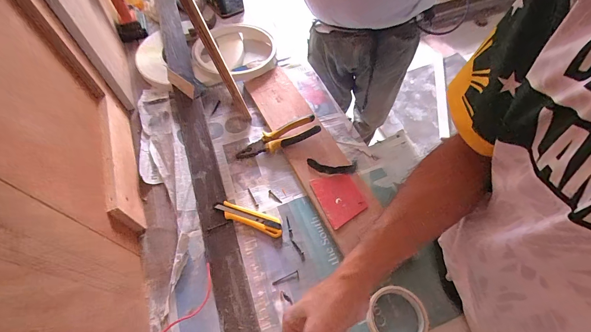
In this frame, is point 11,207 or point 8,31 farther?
point 8,31

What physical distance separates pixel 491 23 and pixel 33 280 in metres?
2.656

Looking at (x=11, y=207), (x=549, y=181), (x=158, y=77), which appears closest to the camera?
(x=549, y=181)

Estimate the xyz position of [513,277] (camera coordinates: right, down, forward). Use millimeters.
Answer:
(218, 111, 288)

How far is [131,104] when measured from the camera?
701mm

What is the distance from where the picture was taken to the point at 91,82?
563mm

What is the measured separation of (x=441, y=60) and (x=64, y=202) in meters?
2.020

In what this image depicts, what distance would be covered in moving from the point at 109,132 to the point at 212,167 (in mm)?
209

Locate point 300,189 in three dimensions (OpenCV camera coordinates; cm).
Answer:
(0.9, 4.8, 59.8)

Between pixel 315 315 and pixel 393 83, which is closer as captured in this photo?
pixel 315 315

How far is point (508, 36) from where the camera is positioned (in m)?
0.282

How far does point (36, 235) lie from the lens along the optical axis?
305 millimetres

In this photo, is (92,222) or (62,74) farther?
(62,74)

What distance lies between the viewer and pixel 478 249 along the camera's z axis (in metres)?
0.324

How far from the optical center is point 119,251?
0.460 meters

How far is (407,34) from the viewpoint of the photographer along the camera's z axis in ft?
2.520

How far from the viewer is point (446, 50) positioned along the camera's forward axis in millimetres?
1805

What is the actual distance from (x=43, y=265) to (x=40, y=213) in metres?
0.063

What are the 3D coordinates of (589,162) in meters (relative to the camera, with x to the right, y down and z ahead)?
(0.189, -0.002, 0.186)

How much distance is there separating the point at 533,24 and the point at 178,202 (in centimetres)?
57.3

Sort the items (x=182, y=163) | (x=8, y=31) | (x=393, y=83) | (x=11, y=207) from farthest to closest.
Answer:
(x=393, y=83)
(x=182, y=163)
(x=8, y=31)
(x=11, y=207)

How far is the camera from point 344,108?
1092 millimetres

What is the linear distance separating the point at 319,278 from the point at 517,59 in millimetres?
413
